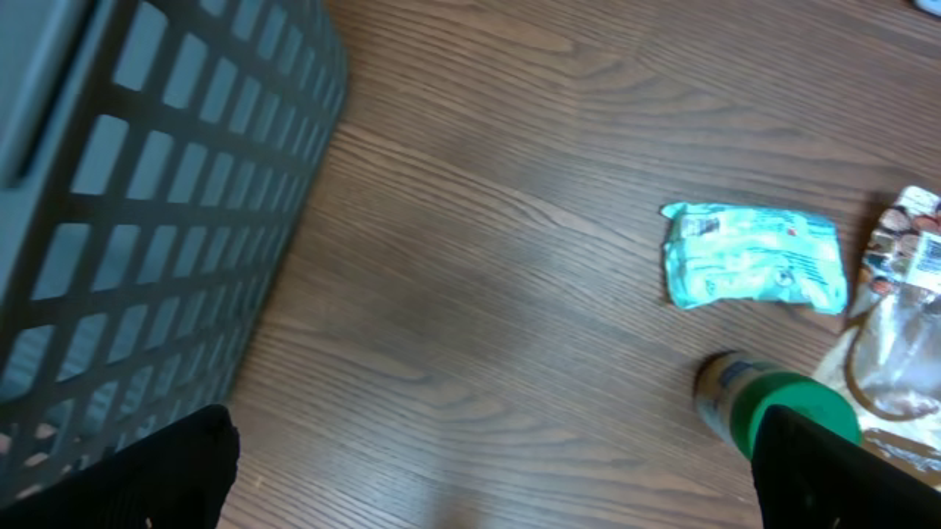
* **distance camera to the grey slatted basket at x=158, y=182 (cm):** 18
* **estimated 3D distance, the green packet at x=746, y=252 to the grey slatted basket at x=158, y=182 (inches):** 14
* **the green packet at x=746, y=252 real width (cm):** 7
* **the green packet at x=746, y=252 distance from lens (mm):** 339
